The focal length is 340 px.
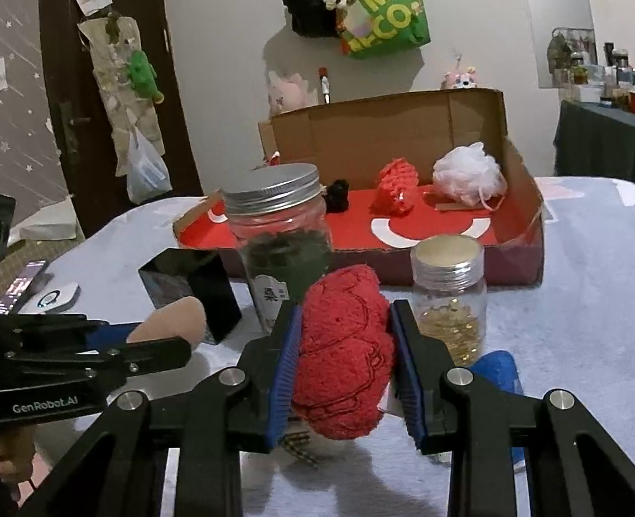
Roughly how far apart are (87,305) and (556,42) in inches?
63.28

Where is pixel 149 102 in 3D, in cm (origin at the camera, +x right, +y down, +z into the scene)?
(-81.8, -71.8, 138.4)

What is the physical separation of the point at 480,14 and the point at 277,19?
34.59 inches

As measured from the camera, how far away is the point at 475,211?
0.375m

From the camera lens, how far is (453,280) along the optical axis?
0.163 m

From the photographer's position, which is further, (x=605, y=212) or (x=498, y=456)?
(x=605, y=212)

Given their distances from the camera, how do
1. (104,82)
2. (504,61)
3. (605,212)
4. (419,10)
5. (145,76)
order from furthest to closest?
(145,76), (104,82), (504,61), (419,10), (605,212)

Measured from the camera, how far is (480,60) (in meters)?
1.078

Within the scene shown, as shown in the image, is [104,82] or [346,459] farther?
[104,82]

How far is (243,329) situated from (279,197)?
0.145 meters

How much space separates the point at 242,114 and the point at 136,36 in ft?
2.293

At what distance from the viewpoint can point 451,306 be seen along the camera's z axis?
0.170 m

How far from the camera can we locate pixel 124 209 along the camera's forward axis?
137.1 centimetres

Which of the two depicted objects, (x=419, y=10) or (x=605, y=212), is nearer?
(x=605, y=212)

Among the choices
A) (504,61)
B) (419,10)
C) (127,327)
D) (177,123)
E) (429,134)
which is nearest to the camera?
(127,327)

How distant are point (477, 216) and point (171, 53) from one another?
6.034 feet

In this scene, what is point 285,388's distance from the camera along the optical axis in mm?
85

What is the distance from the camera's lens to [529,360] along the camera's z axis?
17.7 centimetres

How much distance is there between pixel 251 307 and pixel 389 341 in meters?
0.211

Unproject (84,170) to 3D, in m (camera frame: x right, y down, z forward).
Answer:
(-0.963, -0.326, 1.144)

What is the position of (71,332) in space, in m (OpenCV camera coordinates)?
(-0.157, 0.051, 0.176)

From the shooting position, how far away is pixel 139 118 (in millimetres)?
1342

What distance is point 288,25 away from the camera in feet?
4.157
